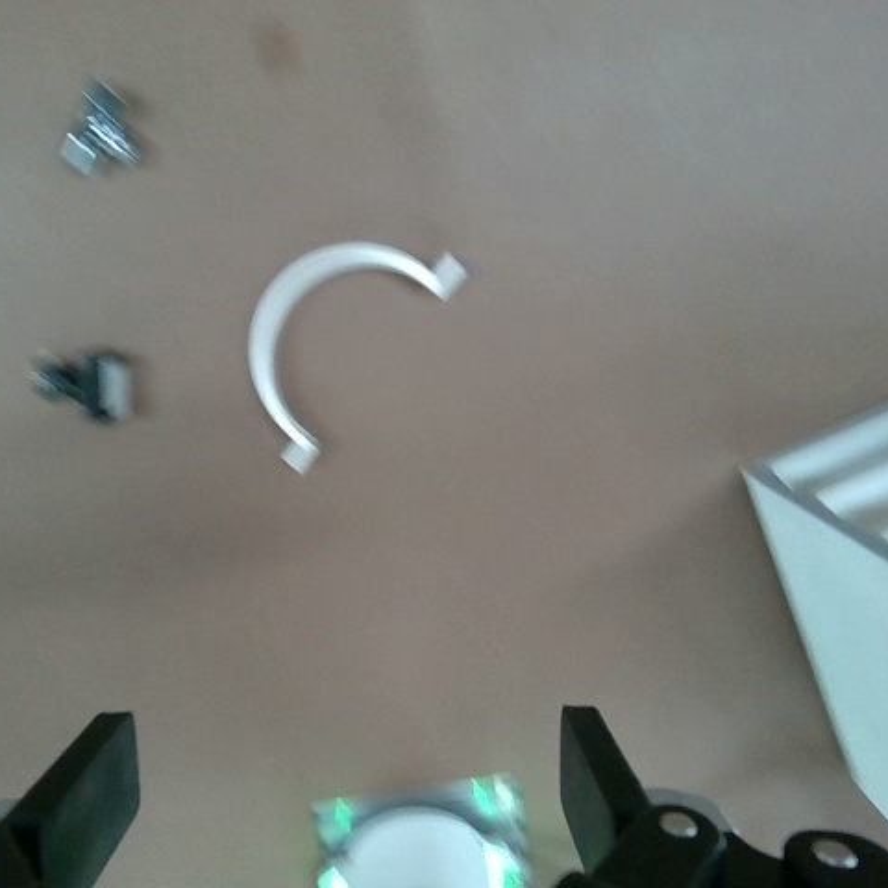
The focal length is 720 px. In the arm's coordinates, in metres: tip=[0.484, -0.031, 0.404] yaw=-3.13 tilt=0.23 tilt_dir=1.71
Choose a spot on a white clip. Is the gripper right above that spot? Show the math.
White clip: at (308, 272)
Spot straight below the gripper: (367, 368)
Error right in the picture ~ -0.040 m
Error up in the picture ~ 0.073 m
Picture right, in the arm's axes = (cos(yaw), sin(yaw)) = (cos(-3.13), sin(-3.13)) = (-1.000, -0.012)
Picture up, in the arm's axes = (-sin(yaw), cos(yaw)) = (0.012, -1.000)
Move = error right * picture right + error up * picture up = -0.040 * (-1.000, -0.012) + 0.073 * (0.012, -1.000) = (0.041, -0.073) m
New position = tip + move = (0.484, -0.031) + (0.041, -0.073) = (0.525, -0.104) m
Distance to move = sqrt(0.041**2 + (-0.073)**2) = 0.084 m
Lined up (within 0.02 m)? 0.084 >= 0.02, so no
